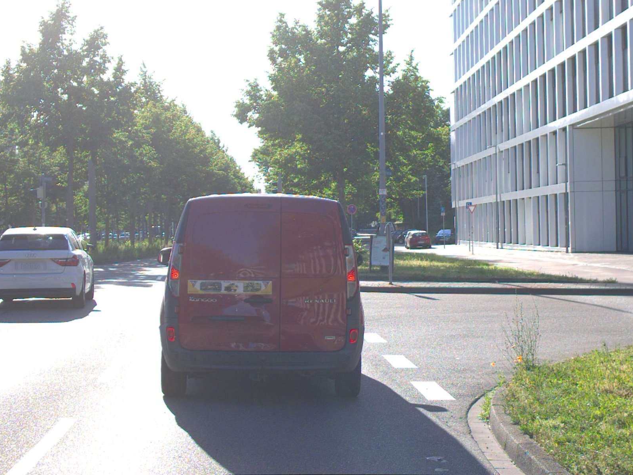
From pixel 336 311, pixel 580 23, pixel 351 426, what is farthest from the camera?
pixel 580 23

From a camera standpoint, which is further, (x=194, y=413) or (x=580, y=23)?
(x=580, y=23)

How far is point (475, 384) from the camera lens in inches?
522

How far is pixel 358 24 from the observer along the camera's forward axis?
54.3 m

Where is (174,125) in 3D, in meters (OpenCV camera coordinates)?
(-7.78, -6.09, 74.42)

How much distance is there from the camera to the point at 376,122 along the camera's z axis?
52.5 metres

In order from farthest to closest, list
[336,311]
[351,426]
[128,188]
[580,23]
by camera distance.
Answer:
[580,23], [128,188], [336,311], [351,426]

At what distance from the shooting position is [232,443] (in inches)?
376

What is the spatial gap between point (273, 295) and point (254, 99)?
148 ft

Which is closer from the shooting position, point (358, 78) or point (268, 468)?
point (268, 468)

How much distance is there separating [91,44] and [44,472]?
47586 mm

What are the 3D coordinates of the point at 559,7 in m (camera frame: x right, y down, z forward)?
(13.51, -12.71, 75.23)

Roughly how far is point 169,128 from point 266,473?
66.8 m

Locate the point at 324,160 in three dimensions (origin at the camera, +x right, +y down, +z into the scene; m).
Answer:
(0.33, -3.19, 56.29)

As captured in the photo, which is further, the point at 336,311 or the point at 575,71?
the point at 575,71

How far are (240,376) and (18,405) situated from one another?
6.45ft

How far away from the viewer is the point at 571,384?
11.6 meters

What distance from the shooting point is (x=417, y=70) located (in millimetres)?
55645

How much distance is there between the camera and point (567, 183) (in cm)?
7331

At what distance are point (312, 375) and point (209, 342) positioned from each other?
0.88 meters

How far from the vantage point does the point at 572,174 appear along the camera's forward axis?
72.5 meters

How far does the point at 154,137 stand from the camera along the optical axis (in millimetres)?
64585

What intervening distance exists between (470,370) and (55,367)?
4.39 metres
